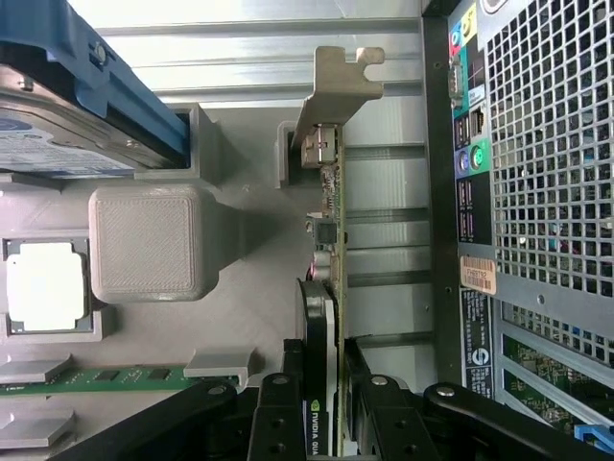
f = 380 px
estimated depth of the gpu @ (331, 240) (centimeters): 15
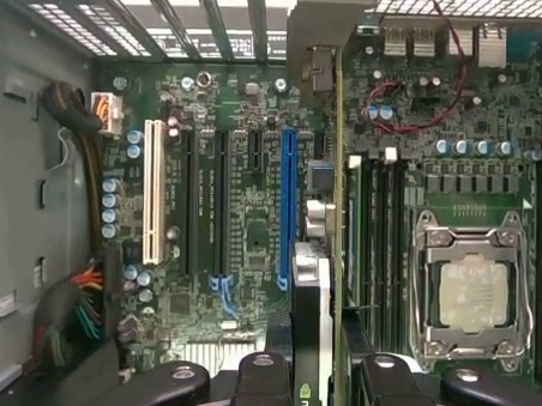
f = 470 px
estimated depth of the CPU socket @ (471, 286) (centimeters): 29
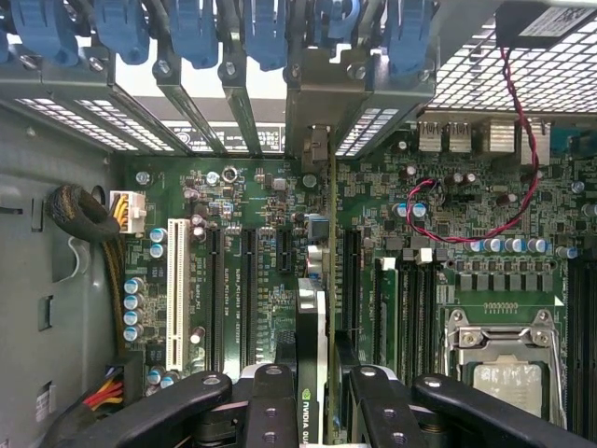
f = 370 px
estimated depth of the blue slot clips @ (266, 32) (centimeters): 10
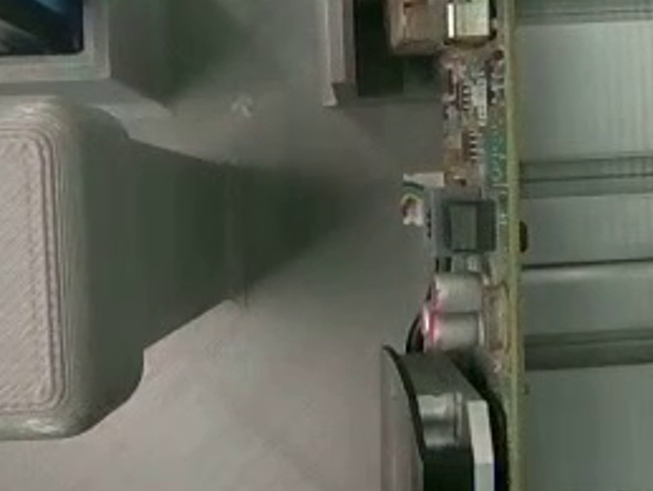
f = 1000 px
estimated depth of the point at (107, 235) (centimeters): 9
